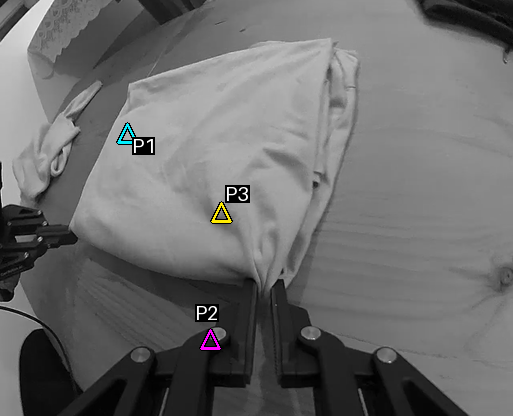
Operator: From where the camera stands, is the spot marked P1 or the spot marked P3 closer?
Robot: The spot marked P3.
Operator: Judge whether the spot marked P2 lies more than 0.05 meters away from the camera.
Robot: Yes.
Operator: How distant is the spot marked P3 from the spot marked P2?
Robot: 0.069 meters.
